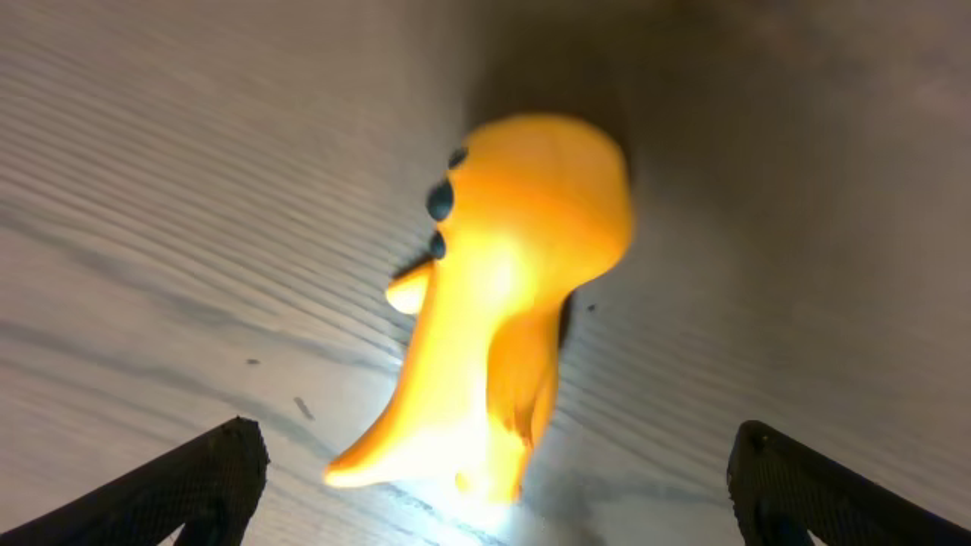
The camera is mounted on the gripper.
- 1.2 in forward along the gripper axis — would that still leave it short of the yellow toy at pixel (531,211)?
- yes
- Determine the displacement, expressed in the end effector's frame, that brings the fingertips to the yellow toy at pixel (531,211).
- Go 0.013 m to the right, 0.024 m up and 0.070 m forward.
